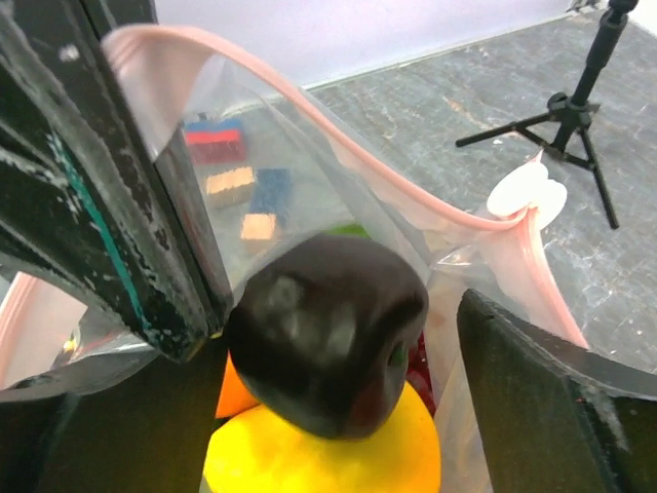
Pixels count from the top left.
the spot at pixel (101, 153) ↔ the spot at pixel (389, 335) distance (cm): 7.6
the spot at pixel (492, 362) depth (cm): 11.2
the spot at pixel (572, 156) observed depth (cm): 45.1
the spot at pixel (389, 335) camera distance (cm): 11.1
the spot at pixel (538, 408)/the spot at pixel (101, 153) farther from lens: spot at pixel (538, 408)
distance from the spot at pixel (538, 408) to the spot at pixel (572, 156) (cm): 44.2
